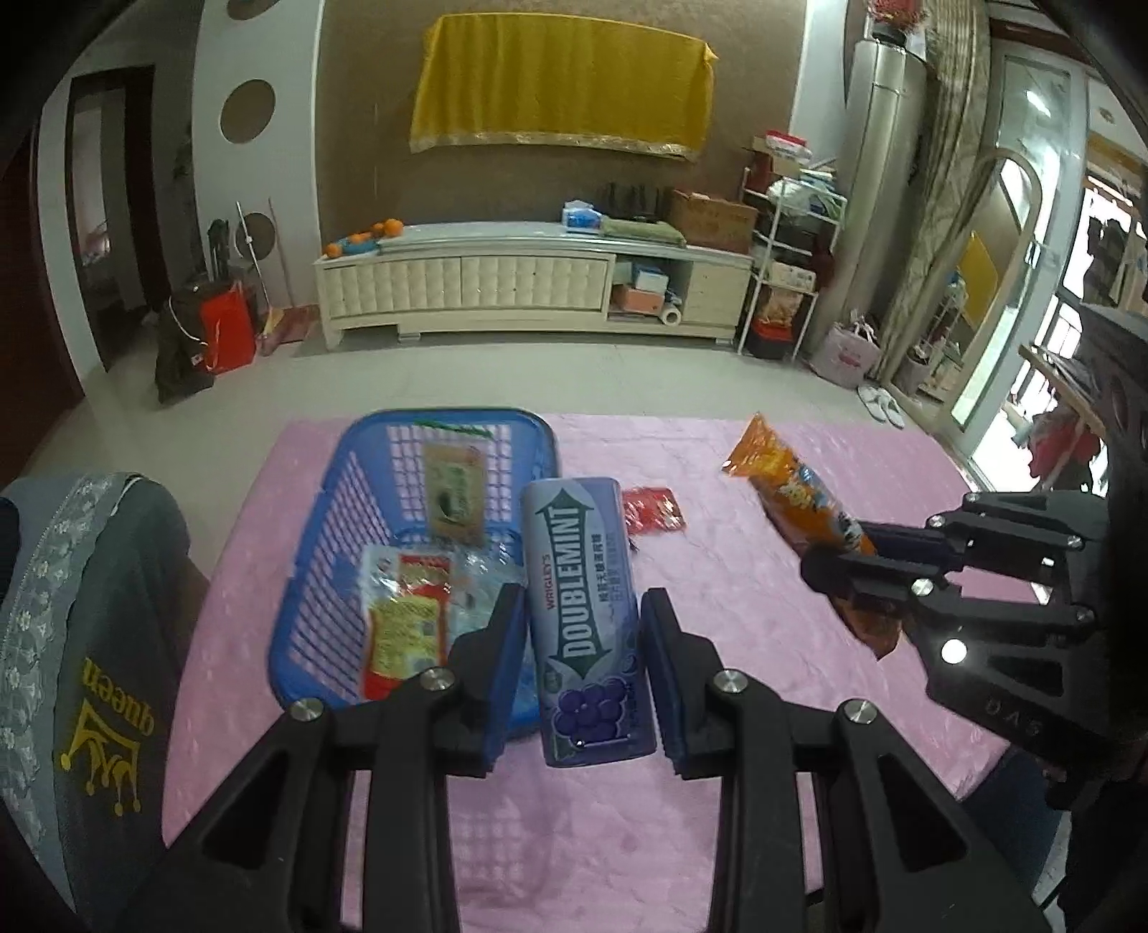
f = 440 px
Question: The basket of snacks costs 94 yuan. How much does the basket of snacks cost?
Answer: The basket of snacks costs 94 yuan.

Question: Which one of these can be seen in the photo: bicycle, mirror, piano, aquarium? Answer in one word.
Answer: Mirror

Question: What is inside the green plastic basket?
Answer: The basket is blue; it holds packets.

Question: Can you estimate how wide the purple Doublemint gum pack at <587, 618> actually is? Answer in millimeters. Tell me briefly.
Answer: The breadth of the purple Doublemint gum pack at <587, 618> is about 26mm.

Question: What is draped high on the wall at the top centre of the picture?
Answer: A yellow cloth

